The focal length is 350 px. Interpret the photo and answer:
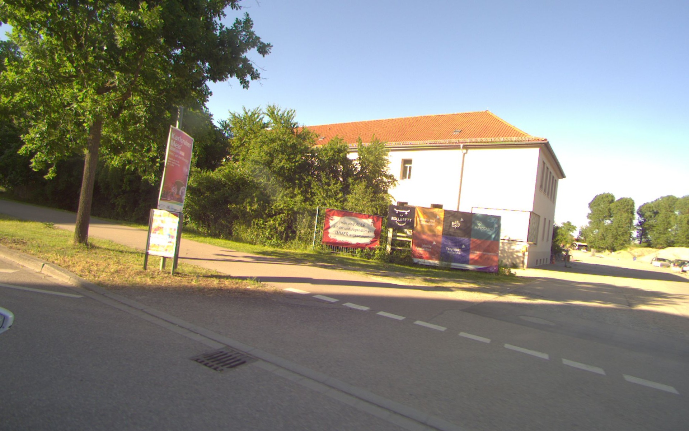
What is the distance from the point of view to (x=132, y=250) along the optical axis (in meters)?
9.92

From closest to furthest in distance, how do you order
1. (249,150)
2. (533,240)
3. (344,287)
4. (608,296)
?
(344,287) < (608,296) < (249,150) < (533,240)

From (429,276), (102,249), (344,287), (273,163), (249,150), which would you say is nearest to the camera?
(344,287)

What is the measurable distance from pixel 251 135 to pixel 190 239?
832 centimetres

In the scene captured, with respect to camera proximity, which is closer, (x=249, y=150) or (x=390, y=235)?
(x=390, y=235)

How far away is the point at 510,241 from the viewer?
24.6 m

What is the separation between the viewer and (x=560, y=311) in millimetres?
8845

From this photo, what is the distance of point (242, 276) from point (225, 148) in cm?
1840

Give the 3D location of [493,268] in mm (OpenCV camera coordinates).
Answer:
(6659, 1855, 15932)

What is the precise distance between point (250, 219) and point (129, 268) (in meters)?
8.84

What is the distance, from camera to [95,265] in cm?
684

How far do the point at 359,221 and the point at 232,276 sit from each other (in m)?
8.08

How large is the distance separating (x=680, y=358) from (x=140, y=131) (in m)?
11.8

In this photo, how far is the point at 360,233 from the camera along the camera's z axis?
15.6 metres

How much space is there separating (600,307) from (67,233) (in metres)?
16.7

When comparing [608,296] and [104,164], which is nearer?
[608,296]

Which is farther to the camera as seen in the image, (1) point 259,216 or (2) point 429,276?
(1) point 259,216

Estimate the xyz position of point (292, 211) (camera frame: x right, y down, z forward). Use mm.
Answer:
(-2440, -620, 16158)

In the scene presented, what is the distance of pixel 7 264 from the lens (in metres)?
6.67

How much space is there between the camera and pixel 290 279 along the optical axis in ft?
27.7

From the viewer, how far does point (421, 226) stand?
1596 centimetres

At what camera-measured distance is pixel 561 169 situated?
102 ft

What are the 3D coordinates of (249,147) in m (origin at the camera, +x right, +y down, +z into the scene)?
(-5.61, -4.37, 20.60)
